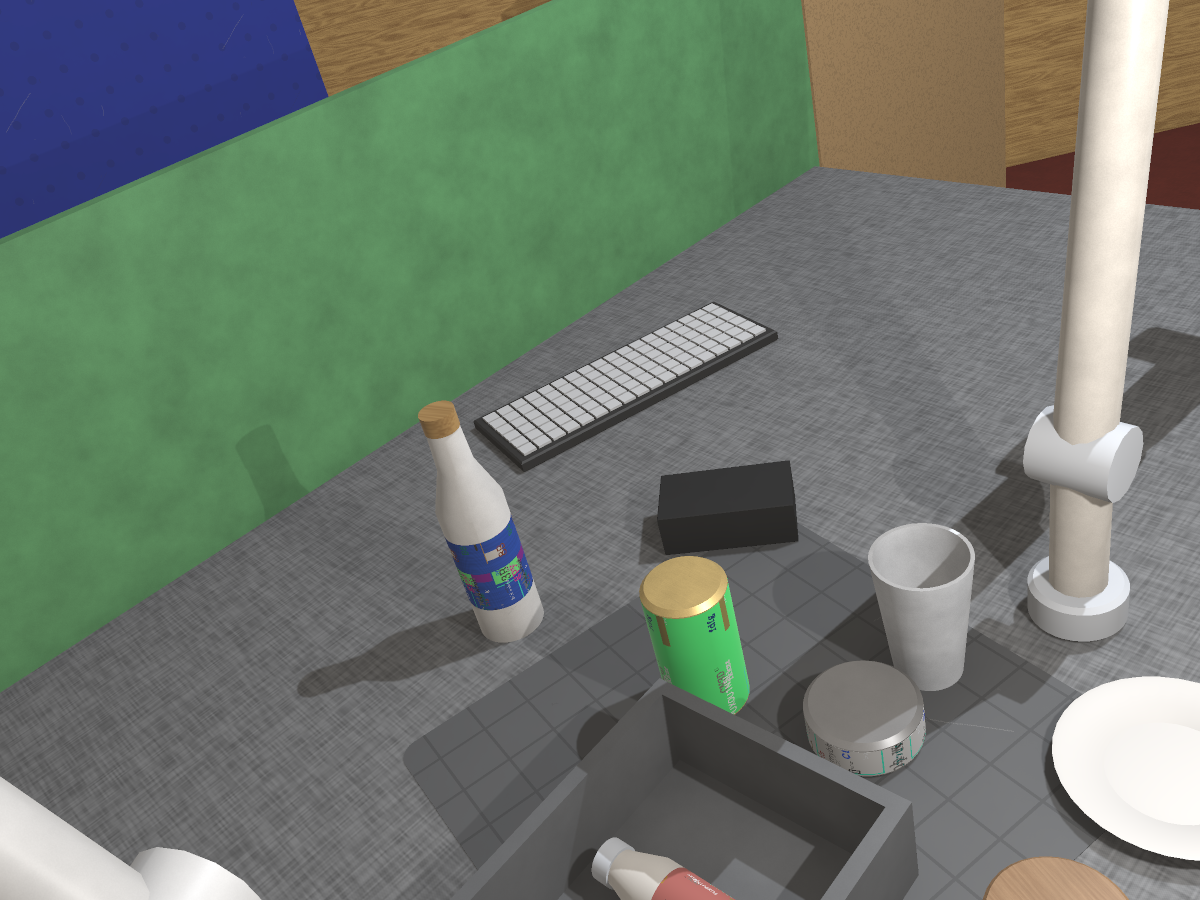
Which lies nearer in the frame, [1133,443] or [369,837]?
[1133,443]

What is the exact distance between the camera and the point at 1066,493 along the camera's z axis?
749mm

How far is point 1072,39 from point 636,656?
2938 millimetres

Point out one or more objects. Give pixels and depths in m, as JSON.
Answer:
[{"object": "bottle", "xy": [480, 532], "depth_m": 0.880}]

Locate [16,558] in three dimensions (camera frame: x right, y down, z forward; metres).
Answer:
(-0.568, 0.106, 1.028)

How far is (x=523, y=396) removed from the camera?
1.28 metres

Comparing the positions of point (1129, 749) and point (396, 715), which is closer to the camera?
point (1129, 749)

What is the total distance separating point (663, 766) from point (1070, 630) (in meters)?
0.32

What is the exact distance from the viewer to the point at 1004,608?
0.85 metres

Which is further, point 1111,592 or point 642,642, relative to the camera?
point 642,642

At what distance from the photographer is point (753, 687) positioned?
84.0 cm

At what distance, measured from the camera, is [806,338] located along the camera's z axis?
4.163ft

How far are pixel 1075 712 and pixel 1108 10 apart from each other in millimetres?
456

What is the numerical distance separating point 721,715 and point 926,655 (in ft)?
0.54

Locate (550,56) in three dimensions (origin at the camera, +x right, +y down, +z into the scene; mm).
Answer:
(-61, -482, 1295)

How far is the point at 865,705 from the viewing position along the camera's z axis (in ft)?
2.48

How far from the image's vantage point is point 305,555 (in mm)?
1130

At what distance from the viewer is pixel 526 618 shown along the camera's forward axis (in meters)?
0.94
